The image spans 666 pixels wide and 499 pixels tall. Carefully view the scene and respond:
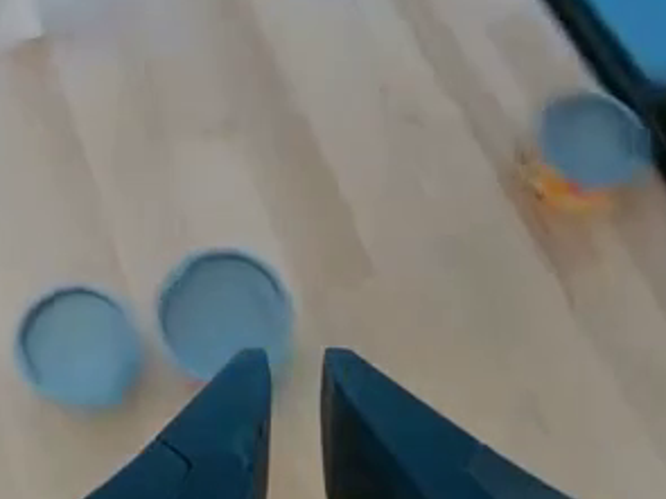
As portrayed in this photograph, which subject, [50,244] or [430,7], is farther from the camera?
[430,7]

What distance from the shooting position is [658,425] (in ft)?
1.398

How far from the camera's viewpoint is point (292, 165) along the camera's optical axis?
46.9 centimetres

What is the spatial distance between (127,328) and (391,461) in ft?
1.119

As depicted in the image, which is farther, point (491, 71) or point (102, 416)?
point (491, 71)

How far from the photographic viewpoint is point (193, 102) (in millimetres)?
481

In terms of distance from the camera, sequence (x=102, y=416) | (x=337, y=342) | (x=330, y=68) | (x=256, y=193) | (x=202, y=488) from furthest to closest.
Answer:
(x=330, y=68) → (x=256, y=193) → (x=337, y=342) → (x=102, y=416) → (x=202, y=488)

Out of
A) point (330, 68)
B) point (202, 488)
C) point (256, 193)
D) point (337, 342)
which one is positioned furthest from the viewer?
point (330, 68)

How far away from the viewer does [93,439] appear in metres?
0.390

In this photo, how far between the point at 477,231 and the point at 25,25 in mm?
340

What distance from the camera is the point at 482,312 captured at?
44.2 centimetres

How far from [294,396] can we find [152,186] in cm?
15.9

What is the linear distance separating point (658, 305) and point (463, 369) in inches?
4.81

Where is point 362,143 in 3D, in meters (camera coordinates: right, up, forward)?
(0.017, 0.068, 0.480)

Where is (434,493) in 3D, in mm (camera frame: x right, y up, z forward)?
(9, -21, 66)

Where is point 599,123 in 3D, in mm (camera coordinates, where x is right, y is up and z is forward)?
(156, 76, 464)

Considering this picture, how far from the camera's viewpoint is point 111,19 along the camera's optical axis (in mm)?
503

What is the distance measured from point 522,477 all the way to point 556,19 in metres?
0.514

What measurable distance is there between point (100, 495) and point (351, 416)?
34 mm

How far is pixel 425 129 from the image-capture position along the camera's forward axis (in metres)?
0.488

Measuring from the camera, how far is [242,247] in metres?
0.443

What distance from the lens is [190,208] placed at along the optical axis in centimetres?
45.0

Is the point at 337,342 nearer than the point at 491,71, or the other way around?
the point at 337,342
